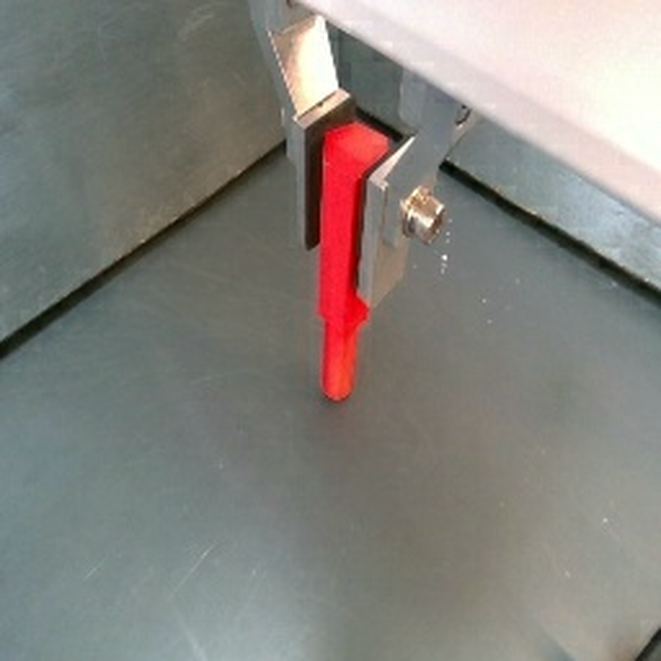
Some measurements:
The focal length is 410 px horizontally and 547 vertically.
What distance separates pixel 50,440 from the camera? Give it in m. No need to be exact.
0.19m
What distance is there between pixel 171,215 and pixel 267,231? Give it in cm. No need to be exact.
6cm
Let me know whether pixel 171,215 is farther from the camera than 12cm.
yes
